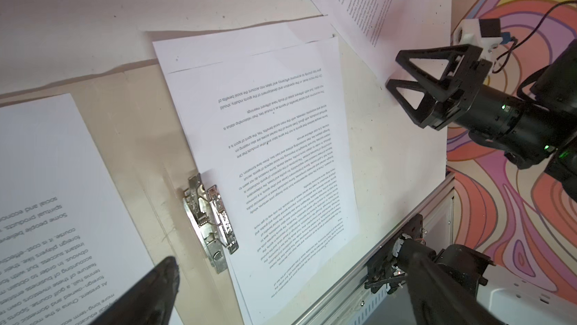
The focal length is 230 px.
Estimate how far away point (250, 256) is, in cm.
27.2
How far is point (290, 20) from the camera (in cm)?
26.7
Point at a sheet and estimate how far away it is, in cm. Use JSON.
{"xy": [265, 129], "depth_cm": 26.4}
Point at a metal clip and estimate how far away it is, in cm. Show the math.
Location: (203, 202)
Endpoints: (192, 177), (223, 253)
Span in pixels = √((223 - 192)² + (253 - 177)²) = 82 px
Real span ≈ 8.8 cm
Depth = focal length × real span / span in pixels = 230 × 8.8 / 82 = 24.7 cm
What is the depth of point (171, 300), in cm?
9.2
